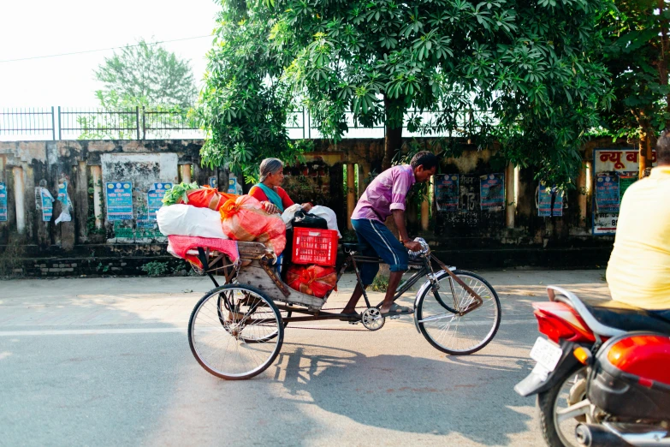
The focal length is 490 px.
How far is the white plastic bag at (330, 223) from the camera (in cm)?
442.6
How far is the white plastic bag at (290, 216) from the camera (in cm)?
443.0
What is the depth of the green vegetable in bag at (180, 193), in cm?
424.6
